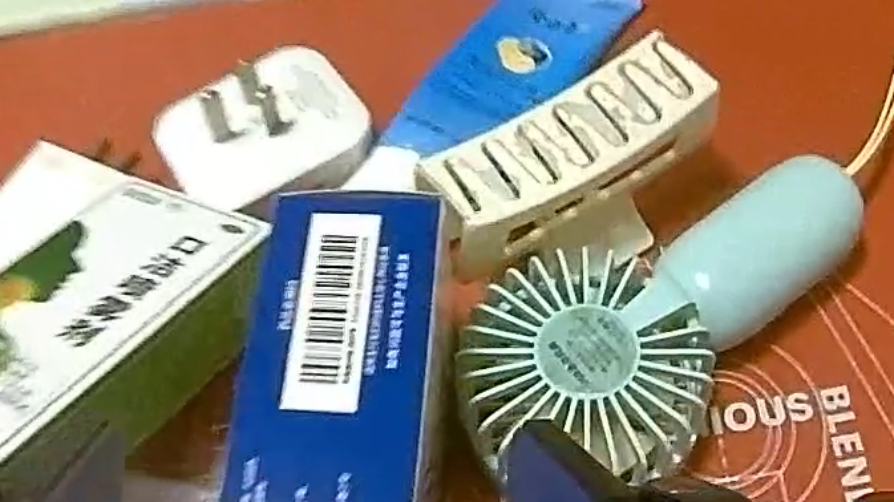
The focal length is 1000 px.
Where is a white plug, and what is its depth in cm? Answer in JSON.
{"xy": [263, 120], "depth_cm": 29.1}
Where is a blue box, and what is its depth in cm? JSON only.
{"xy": [331, 424], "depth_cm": 19.2}
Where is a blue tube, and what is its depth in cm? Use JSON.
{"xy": [516, 52], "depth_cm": 31.8}
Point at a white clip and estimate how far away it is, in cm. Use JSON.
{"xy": [567, 132], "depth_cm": 25.4}
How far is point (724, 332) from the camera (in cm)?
23.2
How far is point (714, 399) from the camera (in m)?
0.244
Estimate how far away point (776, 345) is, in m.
0.248
